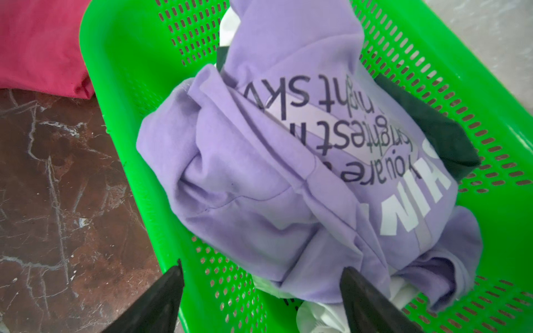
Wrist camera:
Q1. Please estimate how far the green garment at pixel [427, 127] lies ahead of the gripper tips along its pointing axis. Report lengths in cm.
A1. Close to 10.7 cm.

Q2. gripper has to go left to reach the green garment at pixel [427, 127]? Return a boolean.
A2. false

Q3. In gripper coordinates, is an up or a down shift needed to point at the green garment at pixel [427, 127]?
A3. It's up in the gripper's frame.

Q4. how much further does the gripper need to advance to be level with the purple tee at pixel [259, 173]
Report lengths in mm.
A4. It's 23 mm.

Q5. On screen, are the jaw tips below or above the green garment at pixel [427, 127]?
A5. In the image, the jaw tips are below the green garment at pixel [427, 127].

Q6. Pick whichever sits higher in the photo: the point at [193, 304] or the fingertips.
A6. In the photo, the fingertips appear higher than the point at [193, 304].

